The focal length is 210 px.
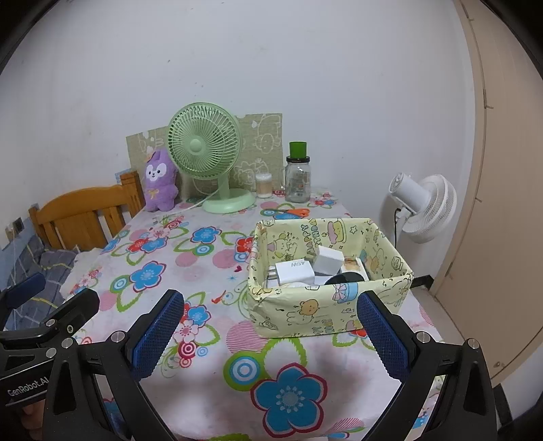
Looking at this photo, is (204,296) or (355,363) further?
(204,296)

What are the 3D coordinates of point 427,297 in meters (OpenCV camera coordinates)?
(1.084, 0.449, 1.082)

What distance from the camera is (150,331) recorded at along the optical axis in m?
0.070

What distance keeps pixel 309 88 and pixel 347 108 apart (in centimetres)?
15.7

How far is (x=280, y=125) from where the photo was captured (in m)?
0.655

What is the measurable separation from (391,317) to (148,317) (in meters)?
0.111

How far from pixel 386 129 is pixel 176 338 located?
916 millimetres

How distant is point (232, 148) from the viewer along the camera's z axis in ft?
1.610

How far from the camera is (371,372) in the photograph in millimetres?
192

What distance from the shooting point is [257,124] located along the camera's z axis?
64.9 cm

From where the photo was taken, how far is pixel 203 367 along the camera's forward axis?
0.703 ft

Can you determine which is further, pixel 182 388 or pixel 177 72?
pixel 177 72

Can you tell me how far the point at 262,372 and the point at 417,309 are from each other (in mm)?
257

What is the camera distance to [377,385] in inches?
6.86

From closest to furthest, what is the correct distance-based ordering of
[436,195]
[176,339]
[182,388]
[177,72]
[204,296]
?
[182,388] < [176,339] < [204,296] < [177,72] < [436,195]

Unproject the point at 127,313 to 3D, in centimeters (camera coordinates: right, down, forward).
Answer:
(-24.6, 14.1, 28.0)

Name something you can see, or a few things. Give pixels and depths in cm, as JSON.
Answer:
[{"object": "box", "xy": [326, 312], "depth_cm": 21.1}]

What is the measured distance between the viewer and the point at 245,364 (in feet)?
0.728
